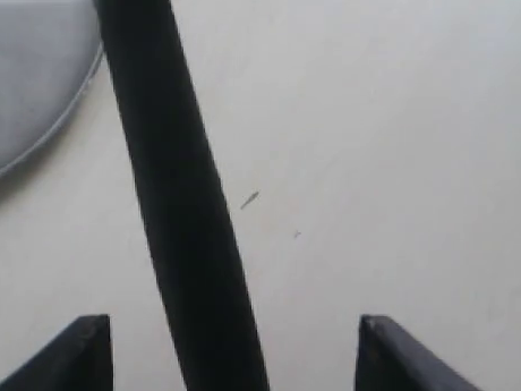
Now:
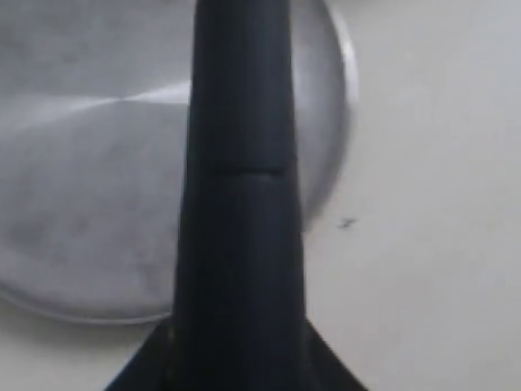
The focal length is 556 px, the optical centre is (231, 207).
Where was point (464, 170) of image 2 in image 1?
out of view
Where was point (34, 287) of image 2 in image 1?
out of view
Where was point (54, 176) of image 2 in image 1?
out of view
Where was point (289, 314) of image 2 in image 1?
on the gripper
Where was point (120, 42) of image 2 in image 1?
out of view
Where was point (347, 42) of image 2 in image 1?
out of view
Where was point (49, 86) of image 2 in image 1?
out of view
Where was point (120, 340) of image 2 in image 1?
out of view
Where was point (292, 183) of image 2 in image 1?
moved
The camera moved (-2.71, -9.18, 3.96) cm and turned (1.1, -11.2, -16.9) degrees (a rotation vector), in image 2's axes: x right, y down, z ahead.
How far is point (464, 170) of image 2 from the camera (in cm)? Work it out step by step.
In image 1: out of view, so can't triangulate
Estimated depth ≈ 29.3 cm
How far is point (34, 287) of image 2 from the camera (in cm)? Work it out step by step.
In image 1: out of view, so can't triangulate
Estimated depth ≈ 30.2 cm
